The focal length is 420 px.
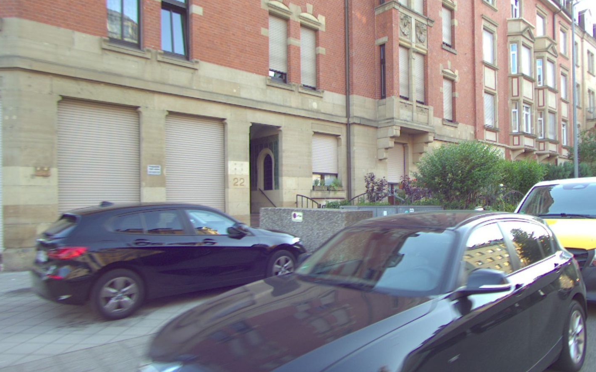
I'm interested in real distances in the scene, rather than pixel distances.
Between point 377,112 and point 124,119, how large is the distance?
957 cm

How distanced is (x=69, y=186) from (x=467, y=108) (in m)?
19.1

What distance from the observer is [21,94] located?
931 cm

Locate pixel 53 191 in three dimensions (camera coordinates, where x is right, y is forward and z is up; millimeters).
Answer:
(-5505, 9636, -132)

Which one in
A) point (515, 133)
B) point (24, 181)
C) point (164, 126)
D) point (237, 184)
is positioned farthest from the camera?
point (515, 133)

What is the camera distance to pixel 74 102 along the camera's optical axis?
1015 centimetres

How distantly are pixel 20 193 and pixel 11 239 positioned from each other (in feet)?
3.39

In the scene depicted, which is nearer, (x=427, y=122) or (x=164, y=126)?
(x=164, y=126)

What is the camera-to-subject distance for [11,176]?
923 centimetres

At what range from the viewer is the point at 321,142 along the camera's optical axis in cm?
1530

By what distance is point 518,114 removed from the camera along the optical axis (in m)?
25.5

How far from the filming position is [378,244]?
4063mm

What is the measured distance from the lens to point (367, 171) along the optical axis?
52.8 ft

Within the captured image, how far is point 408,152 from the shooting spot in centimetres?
1798

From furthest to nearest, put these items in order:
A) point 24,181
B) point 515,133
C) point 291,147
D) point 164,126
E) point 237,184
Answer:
point 515,133, point 291,147, point 237,184, point 164,126, point 24,181

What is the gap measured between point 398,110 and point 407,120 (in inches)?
27.3

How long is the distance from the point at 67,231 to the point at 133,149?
19.7 feet

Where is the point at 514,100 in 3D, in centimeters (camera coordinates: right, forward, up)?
(1366, 2584, 517)

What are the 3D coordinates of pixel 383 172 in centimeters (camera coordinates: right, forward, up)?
(350, 1674, 54)

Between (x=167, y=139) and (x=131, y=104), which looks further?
(x=167, y=139)

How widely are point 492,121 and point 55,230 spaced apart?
77.4ft

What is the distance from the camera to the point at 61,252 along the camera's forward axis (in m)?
5.20

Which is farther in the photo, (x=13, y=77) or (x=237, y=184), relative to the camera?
(x=237, y=184)
